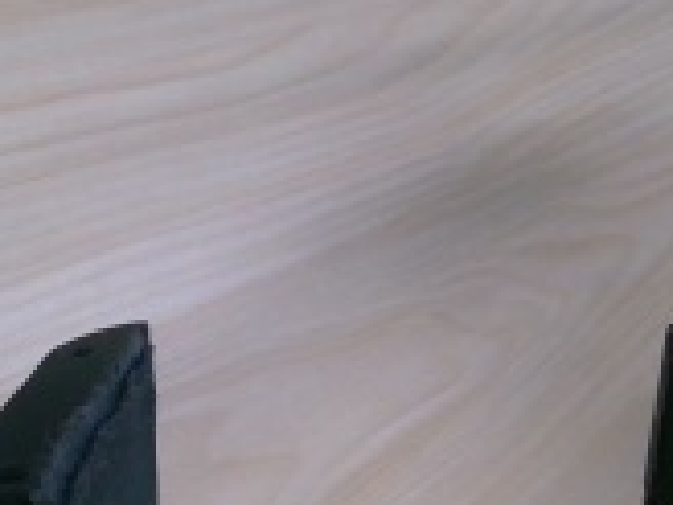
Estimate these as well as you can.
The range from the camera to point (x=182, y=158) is 11 in.
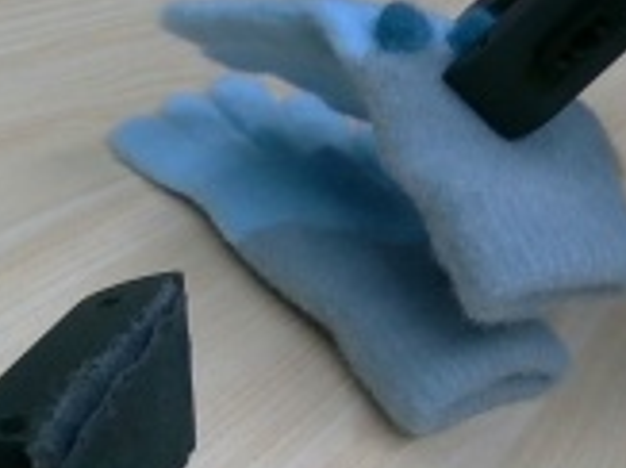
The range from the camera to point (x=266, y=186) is 9 in.
